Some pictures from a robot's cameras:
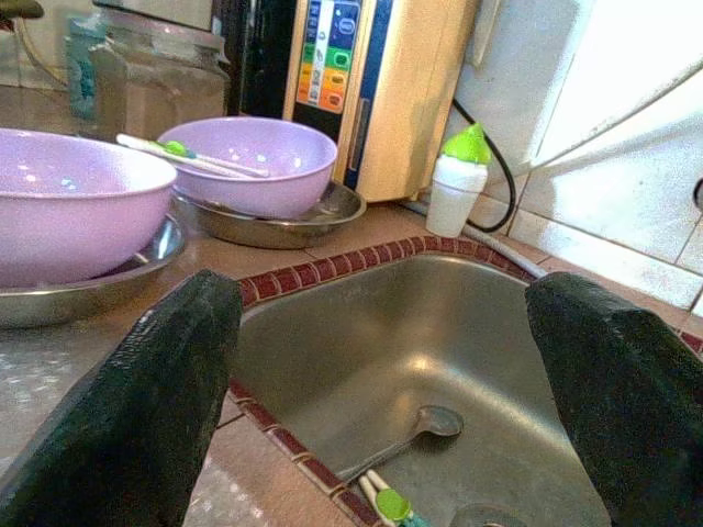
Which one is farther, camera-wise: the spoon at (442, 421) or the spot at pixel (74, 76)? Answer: It's the spot at pixel (74, 76).
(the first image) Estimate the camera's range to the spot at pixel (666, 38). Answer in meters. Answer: I'd estimate 0.407 metres.
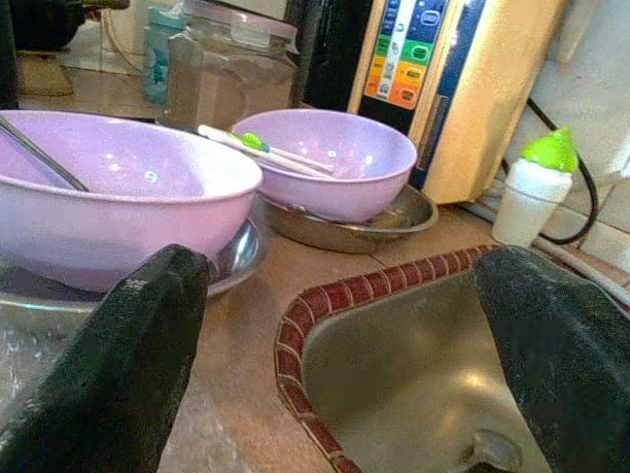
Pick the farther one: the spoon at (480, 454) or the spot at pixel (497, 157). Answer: The spot at pixel (497, 157).
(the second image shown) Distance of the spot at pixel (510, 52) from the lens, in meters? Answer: The depth is 0.366 metres.
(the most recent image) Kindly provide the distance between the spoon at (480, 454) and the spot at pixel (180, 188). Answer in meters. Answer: My estimate is 0.340 metres.
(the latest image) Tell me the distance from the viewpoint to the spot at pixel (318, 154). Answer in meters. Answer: Looks like 0.367 metres.
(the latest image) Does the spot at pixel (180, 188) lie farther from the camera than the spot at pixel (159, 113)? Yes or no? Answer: no
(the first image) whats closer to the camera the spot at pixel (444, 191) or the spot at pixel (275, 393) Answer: I'd say the spot at pixel (275, 393).
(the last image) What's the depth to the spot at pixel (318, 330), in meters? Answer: Depth: 0.244 metres.
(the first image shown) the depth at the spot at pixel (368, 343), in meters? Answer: About 0.436 metres from the camera.
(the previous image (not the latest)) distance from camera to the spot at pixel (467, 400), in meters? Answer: 0.464 metres, roughly.
